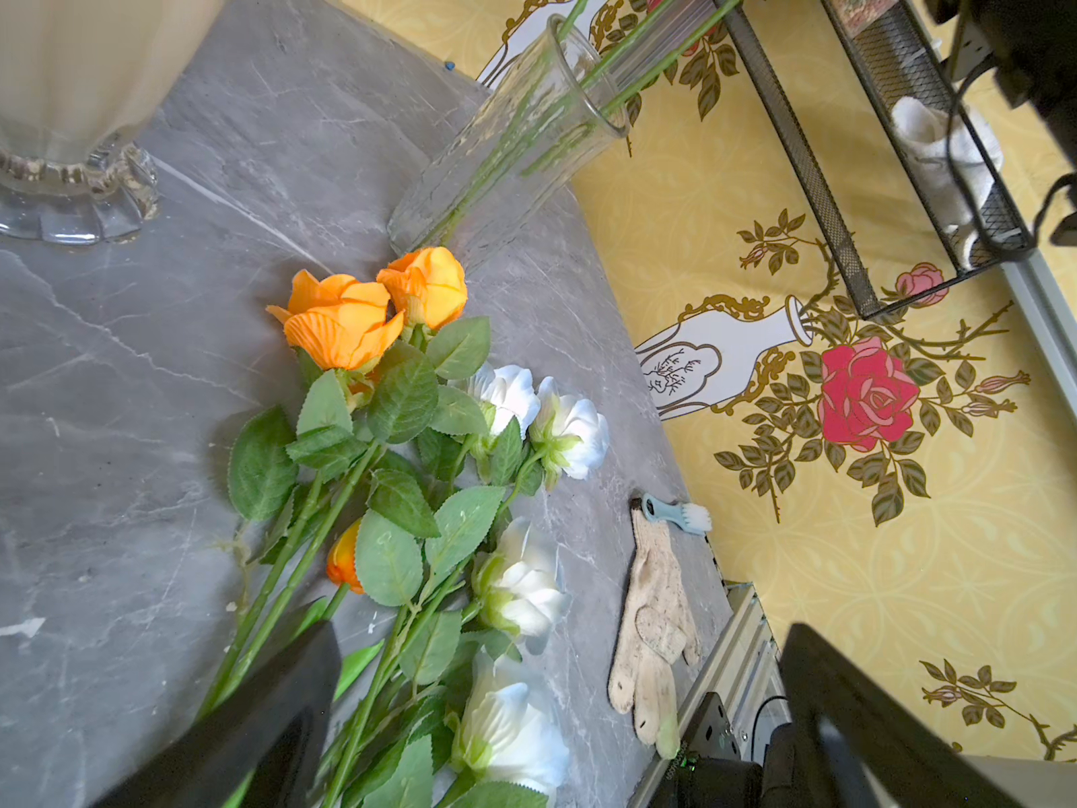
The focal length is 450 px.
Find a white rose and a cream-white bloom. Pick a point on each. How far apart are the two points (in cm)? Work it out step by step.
White rose: pixel (569, 430), depth: about 39.0 cm
Cream-white bloom: pixel (511, 747), depth: about 24.1 cm
Offset across the image: about 15.1 cm
Depth offset = 39.0 - 24.1 = 14.9 cm
Straight-line distance = sqrt(offset across the image^2 + depth offset^2) = sqrt(15.1^2 + 14.9^2) = 21.2 cm
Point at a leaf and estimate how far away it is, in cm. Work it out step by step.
Position in the image: (264, 473)
Edges: (262, 412), (262, 520)
Size in pixels = 520 - 412 = 108 px
Real size: about 5.5 cm
Distance from the camera = focal length * real size / size in pixels = 450 * 5.5 / 108 = 22.9 cm
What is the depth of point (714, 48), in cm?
62.5
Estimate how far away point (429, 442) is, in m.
0.32
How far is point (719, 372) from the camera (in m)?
0.66
